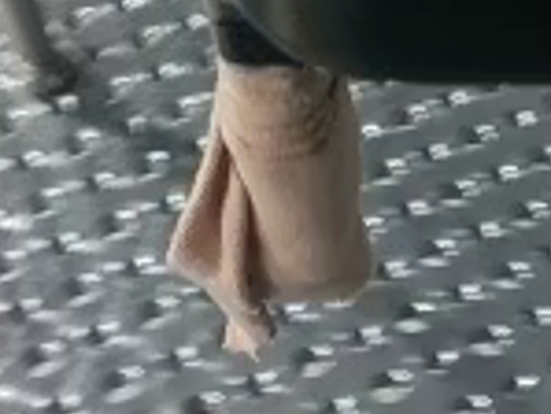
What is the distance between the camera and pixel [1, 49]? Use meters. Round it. That's 0.33 m.
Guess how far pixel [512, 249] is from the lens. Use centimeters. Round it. 29 cm or so.
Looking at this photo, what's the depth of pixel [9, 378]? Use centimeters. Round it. The camera is 28 cm from pixel [9, 378].
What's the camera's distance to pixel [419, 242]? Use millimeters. I'd estimate 292 mm.
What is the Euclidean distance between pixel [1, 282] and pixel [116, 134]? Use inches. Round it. About 2 in apart.
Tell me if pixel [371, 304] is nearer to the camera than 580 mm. Yes.
